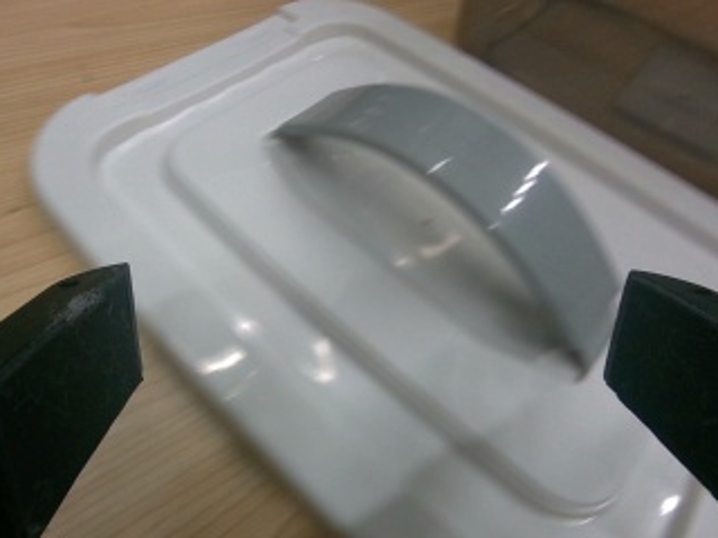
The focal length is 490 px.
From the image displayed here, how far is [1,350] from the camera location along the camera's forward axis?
0.057 m

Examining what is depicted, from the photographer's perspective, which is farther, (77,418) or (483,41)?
(483,41)

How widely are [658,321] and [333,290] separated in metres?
0.092

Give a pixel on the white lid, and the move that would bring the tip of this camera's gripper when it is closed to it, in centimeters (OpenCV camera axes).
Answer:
[391, 292], offset (0.8, 0.0, 4.2)

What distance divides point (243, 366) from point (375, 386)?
3.8 centimetres

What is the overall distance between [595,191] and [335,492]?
150 millimetres

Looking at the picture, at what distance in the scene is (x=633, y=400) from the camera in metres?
0.084

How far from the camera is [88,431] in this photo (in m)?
0.070

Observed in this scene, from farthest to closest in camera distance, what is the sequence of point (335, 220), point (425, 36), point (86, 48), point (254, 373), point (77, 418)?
point (425, 36), point (86, 48), point (335, 220), point (254, 373), point (77, 418)

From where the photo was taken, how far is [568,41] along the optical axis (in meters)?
0.252

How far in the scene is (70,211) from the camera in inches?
5.67

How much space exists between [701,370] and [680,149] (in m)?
0.181

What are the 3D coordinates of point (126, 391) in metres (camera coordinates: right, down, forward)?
(-0.039, 0.021, 0.079)

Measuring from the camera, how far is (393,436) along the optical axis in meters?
0.131

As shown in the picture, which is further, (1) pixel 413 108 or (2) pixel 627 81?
(2) pixel 627 81

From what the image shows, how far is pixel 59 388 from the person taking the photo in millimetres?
63

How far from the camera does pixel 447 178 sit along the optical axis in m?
0.122

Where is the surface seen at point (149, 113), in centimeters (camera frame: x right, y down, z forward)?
(-8.1, -6.0, 18.2)
